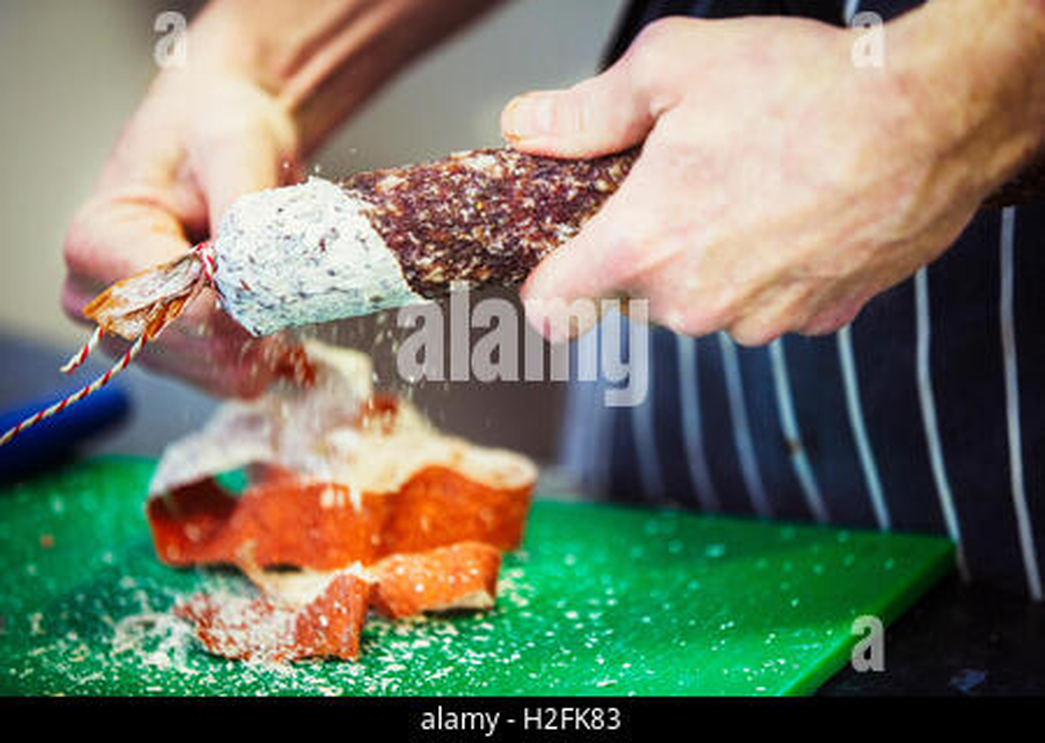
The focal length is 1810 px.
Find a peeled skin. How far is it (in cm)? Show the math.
Pixel: (333, 514)
Opposite edges: (152, 528), (528, 500)
Span in pixels = sqrt((528 - 152)^2 + (528 - 500)^2) = 377 px
Real span ≈ 17.0 cm
Distance from the camera = focal length * real span / span in pixels = 1810 * 17.0 / 377 = 81.6 cm
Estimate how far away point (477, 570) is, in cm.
75.1
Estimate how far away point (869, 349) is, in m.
0.834
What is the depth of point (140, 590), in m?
0.805
